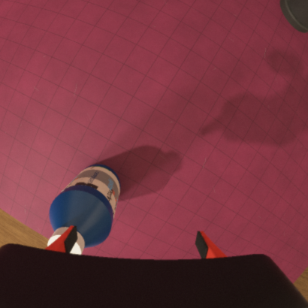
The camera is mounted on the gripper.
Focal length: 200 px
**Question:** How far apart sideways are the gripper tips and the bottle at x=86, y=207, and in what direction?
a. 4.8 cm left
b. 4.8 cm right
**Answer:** a.

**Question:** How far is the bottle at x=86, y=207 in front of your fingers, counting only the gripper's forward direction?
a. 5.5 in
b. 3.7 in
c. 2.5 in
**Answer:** c.

